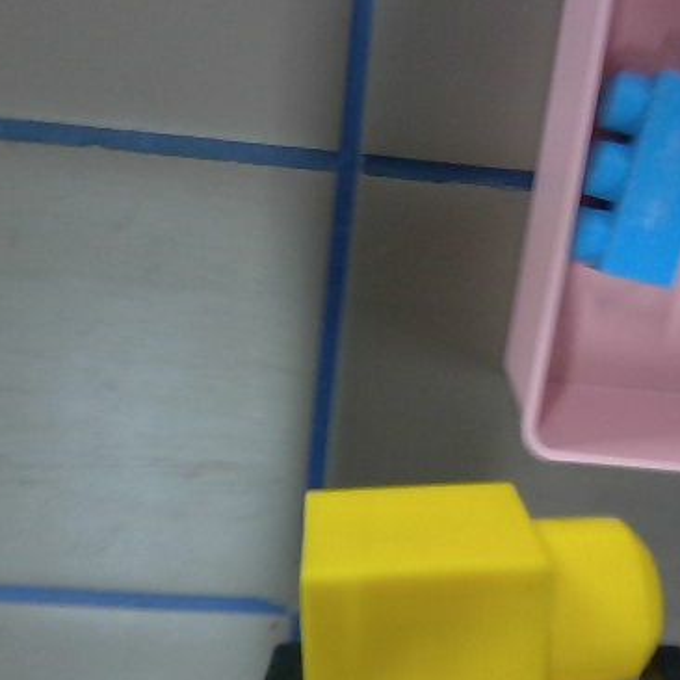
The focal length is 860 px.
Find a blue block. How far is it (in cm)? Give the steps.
Position in the image: (669, 117)
Edges: (623, 276), (674, 73)
Span in pixels = sqrt((674 - 623)^2 + (276 - 73)^2) = 209 px
Actual span ≈ 9.7 cm
Depth = focal length * actual span / span in pixels = 860 * 9.7 / 209 = 39.9 cm
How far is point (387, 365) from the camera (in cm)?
45.1
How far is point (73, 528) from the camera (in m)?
0.456
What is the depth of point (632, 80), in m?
0.405
